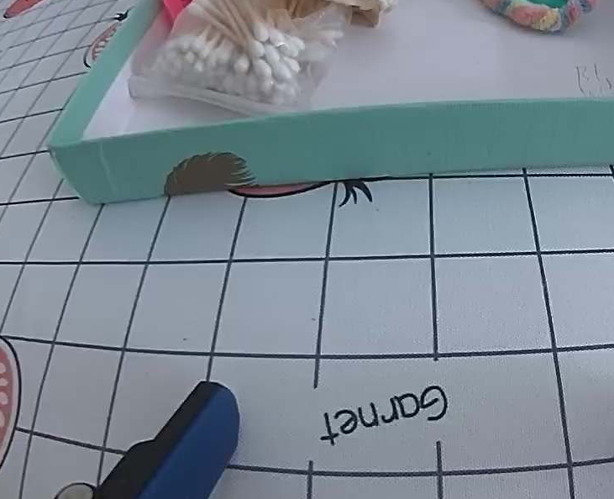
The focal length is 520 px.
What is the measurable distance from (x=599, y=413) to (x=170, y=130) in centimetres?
13.2

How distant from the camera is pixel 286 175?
153mm

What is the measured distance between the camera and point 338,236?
14.2 centimetres

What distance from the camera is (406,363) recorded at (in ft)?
0.382

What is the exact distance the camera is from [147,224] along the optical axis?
164 millimetres

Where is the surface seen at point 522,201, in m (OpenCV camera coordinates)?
(0.060, -0.014, 0.135)

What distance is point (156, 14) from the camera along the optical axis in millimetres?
217

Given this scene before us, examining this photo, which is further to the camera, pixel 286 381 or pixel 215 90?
pixel 215 90

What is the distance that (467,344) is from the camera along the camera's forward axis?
4.53 inches

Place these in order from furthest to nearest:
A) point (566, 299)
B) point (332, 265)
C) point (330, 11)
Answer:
point (330, 11), point (332, 265), point (566, 299)

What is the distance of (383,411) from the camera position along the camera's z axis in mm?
111

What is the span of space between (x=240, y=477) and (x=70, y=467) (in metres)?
0.052

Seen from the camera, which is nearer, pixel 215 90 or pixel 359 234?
pixel 359 234

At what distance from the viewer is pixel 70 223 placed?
0.175 meters

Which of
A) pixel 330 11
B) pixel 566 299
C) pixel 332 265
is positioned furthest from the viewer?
pixel 330 11

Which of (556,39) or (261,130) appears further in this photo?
(556,39)

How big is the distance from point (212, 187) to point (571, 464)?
12.6cm

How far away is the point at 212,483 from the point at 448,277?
0.075 metres

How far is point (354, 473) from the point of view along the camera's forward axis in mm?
105

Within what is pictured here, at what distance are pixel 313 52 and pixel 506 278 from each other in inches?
4.25

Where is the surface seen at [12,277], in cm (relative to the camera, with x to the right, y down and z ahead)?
(-11.1, 1.0, 16.8)

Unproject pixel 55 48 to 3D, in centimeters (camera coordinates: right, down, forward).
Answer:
(-16.5, -11.9, 27.9)

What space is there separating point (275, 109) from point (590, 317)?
12.0 centimetres
